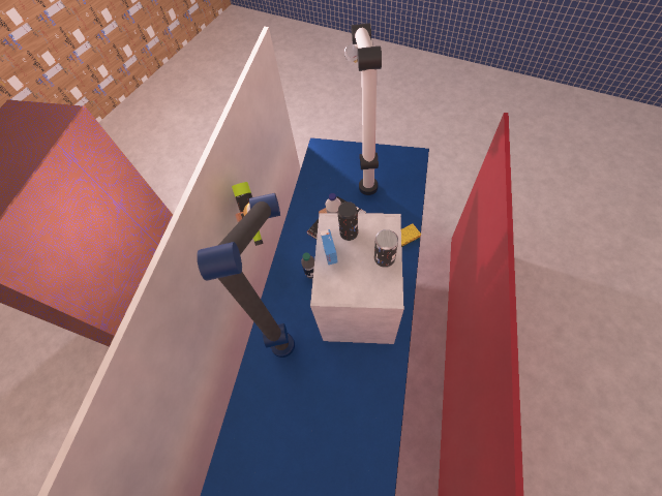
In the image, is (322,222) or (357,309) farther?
(322,222)

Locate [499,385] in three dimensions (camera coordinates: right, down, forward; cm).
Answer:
(55.1, 45.2, 119.5)

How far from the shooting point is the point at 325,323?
4.058 ft

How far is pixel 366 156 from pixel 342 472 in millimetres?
1200

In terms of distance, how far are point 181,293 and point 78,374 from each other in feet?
5.88

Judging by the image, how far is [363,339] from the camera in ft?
4.53

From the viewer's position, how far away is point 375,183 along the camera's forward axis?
1751 millimetres

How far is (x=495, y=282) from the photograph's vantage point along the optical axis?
4.549 ft

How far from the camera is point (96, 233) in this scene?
153.9 centimetres

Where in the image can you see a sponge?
(410, 235)

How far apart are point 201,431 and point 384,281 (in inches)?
36.71

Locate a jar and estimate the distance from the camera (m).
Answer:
[348,220], 1.078 m

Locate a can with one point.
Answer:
(385,248)

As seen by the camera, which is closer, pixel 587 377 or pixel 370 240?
pixel 370 240

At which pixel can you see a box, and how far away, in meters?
[329, 247], 1.099 meters

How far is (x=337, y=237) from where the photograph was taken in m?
1.20

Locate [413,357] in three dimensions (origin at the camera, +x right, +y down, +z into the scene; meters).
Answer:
(0.500, 0.663, 2.217)

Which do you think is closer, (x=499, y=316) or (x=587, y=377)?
(x=499, y=316)

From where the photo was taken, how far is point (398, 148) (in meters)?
1.89

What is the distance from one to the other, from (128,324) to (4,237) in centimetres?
65.1

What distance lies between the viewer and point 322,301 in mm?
1091
